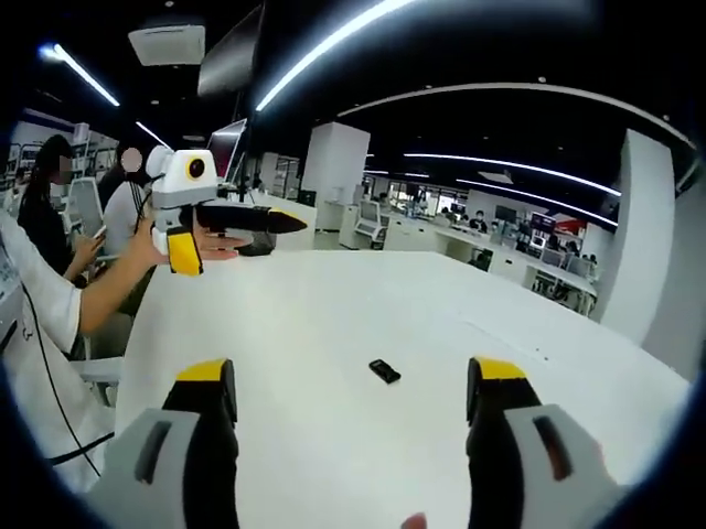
As far as I can tell, pixel (498, 192) is 4.67 meters from the camera.
Pixel (403, 360) appears at a camera distance of 0.30 meters.
The range from the camera to pixel (519, 206) is 4.40 meters.
